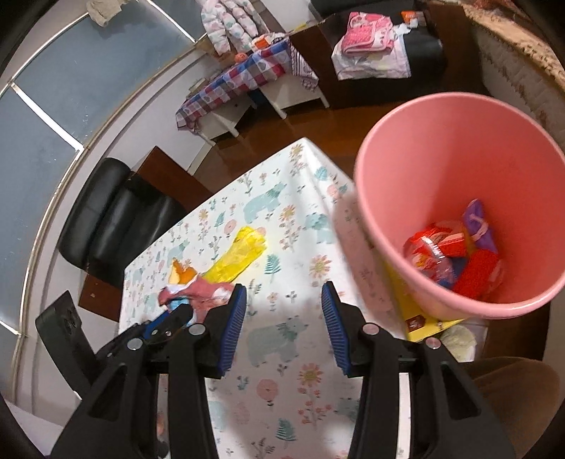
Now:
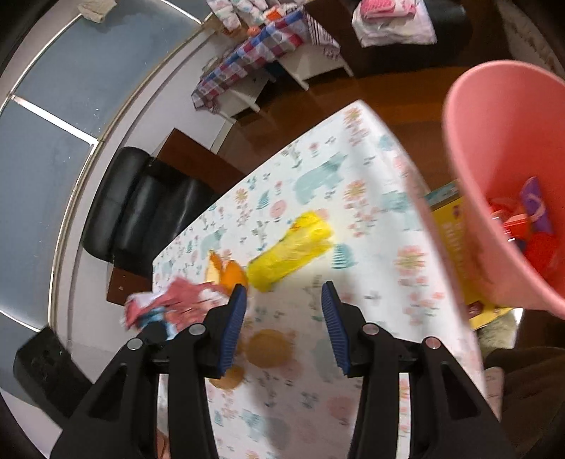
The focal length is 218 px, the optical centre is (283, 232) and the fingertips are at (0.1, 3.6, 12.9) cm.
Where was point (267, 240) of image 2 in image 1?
[218, 251]
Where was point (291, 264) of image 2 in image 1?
[233, 269]
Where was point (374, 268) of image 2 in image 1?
[294, 273]
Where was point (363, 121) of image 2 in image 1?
[302, 156]
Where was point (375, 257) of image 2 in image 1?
[295, 265]
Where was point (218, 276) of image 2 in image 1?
[178, 280]
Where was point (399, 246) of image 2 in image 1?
[313, 256]
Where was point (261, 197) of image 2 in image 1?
[218, 216]
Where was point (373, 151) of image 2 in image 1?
[306, 181]
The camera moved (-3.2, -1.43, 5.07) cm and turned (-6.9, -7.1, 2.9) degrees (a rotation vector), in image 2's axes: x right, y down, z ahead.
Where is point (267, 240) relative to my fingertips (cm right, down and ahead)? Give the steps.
Match in image 1: (218, 251)
Lens distortion: too large to triangulate
Depth by eye: about 24.2 cm
Right of the camera = (x - centre x) * depth / focal length = (267 - 283) * 24.2 / 218 = -1.8 cm
Down from the camera = (y - centre y) * depth / focal length = (240 - 232) * 24.2 / 218 = 0.9 cm
Offset = (right, down, depth) - fingertips = (-1.8, 0.9, 24.2) - (0.1, 3.6, 12.9) = (-1.9, -2.7, 11.3) cm
If I closed now, would that point be between the fingertips? no
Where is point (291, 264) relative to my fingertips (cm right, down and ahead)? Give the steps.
Match in image 1: (233, 269)
Lens distortion: too large to triangulate
Depth by eye: about 19.5 cm
Right of the camera = (x - centre x) * depth / focal length = (291 - 283) * 19.5 / 218 = 0.7 cm
Down from the camera = (y - centre y) * depth / focal length = (264 - 232) * 19.5 / 218 = 2.9 cm
Offset = (right, down, depth) - fingertips = (0.7, 2.9, 19.5) - (0.1, 3.6, 12.9) = (0.6, -0.7, 6.6) cm
If I closed now, would that point be between the fingertips? no
